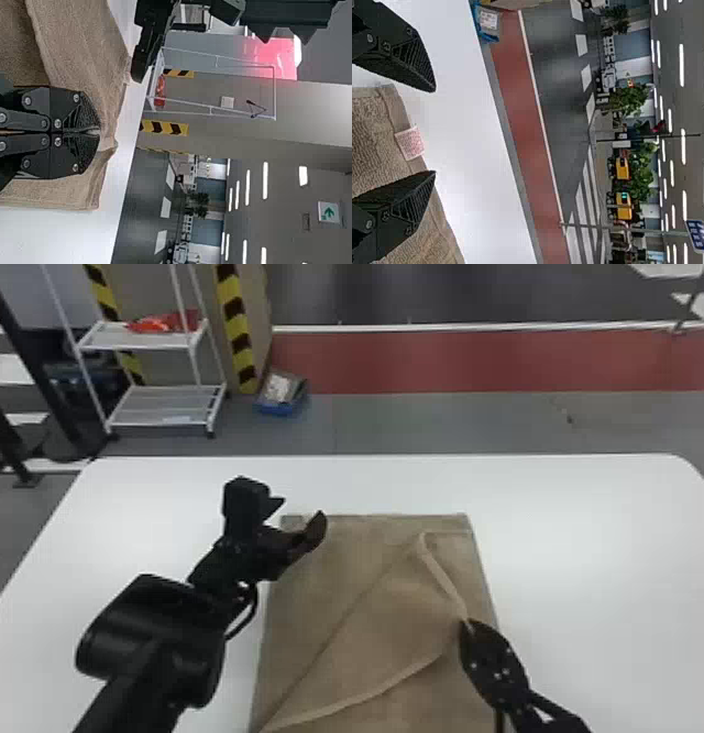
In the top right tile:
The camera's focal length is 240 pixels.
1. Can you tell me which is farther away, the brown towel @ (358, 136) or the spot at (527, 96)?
The spot at (527, 96), it's more distant.
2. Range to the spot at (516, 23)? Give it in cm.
Around 257.8 centimeters.
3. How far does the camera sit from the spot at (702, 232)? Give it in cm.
Somewhere near 279.8 centimeters.
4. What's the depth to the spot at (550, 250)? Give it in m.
About 3.073 meters.
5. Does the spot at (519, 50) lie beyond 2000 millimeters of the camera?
yep
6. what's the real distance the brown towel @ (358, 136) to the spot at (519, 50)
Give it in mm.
Looks like 2602 millimeters.
